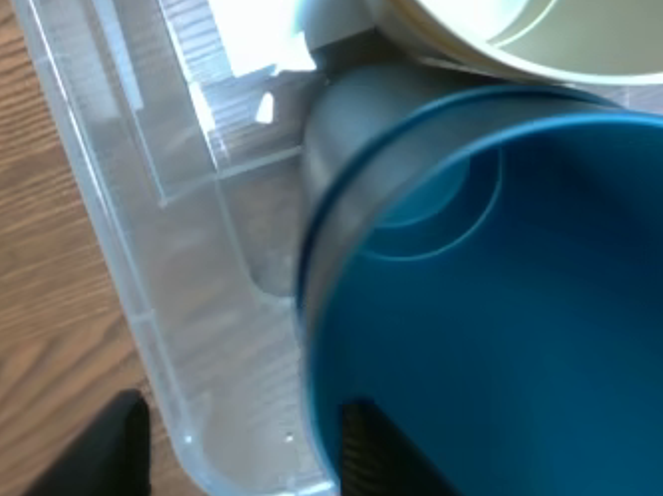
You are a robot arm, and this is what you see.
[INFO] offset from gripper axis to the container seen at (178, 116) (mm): left by 34, down by 34
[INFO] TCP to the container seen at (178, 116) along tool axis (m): 0.229
